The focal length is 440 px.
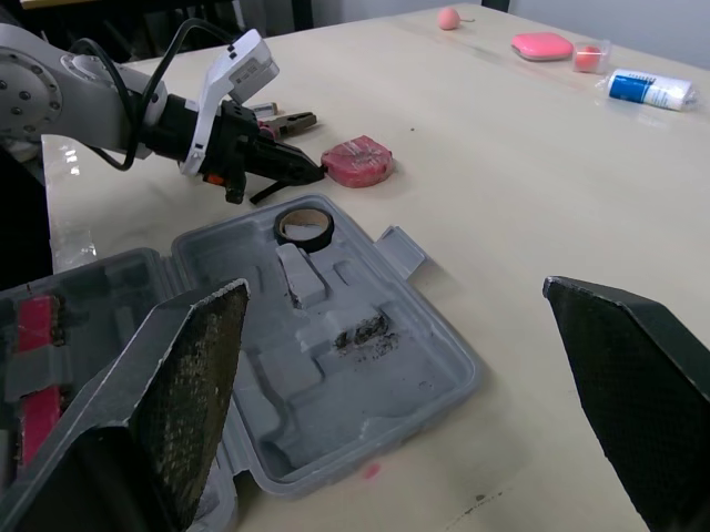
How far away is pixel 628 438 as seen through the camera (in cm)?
7.3

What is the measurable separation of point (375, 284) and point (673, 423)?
20.8 cm

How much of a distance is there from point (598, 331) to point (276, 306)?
0.208 metres

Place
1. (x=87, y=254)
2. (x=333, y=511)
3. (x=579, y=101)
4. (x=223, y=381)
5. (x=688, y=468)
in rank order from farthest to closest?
(x=579, y=101) → (x=87, y=254) → (x=333, y=511) → (x=223, y=381) → (x=688, y=468)

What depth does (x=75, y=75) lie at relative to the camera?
27.3 centimetres

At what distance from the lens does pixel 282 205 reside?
0.331 metres

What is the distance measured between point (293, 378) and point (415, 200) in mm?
185

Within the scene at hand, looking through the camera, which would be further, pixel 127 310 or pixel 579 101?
pixel 579 101

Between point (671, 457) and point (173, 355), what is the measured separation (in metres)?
0.076

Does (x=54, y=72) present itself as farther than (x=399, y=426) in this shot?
Yes

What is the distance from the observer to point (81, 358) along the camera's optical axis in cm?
22.9

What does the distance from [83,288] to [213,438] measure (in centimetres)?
24.2

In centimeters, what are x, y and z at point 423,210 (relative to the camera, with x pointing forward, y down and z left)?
(33.8, -4.6, -5.4)

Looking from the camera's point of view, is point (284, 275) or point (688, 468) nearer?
point (688, 468)

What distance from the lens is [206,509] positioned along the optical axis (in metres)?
0.173

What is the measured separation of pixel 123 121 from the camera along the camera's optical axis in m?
0.301

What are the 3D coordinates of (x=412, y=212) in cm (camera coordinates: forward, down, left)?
(33.6, -4.3, -4.5)

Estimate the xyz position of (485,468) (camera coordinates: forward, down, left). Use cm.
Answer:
(19.2, 8.9, -5.9)

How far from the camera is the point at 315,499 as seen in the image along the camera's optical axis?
0.184m

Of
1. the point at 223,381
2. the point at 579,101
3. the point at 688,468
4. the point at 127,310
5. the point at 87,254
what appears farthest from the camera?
the point at 579,101

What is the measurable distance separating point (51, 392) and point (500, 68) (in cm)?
61.3

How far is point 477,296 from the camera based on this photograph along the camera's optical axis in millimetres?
269

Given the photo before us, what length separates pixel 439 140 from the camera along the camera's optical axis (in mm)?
426
